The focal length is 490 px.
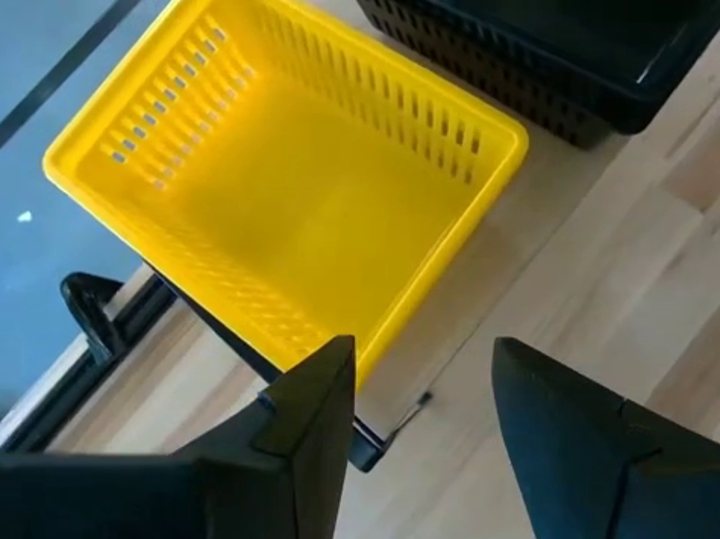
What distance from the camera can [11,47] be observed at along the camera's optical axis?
1734 millimetres

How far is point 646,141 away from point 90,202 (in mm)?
375

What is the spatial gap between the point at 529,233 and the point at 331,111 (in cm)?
11.4

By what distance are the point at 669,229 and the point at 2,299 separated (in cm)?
175.3

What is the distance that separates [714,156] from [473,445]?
0.925 ft

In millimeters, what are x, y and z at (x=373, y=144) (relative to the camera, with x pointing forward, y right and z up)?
(240, 7, 61)

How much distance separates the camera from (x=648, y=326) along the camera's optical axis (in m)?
0.337

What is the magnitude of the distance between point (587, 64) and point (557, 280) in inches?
8.19

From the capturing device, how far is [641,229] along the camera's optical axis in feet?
1.155

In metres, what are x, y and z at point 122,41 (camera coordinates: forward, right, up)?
(1.654, -0.779, 0.749)

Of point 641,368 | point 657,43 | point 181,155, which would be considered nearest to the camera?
point 657,43

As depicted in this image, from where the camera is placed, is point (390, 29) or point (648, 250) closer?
point (390, 29)

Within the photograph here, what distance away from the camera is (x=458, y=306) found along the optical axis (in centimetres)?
21.9

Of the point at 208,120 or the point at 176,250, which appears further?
the point at 208,120

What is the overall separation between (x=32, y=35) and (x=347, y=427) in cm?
214.3

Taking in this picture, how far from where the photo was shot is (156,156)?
236mm

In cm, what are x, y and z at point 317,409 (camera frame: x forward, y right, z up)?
(7.0, -0.6, -2.0)

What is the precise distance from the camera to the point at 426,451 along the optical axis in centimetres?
34.8

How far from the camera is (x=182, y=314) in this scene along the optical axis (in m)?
0.409

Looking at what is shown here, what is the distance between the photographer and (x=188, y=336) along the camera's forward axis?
0.402m

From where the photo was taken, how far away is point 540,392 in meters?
0.079

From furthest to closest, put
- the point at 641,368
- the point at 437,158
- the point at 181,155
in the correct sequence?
the point at 641,368 > the point at 181,155 > the point at 437,158

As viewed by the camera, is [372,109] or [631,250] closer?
[372,109]
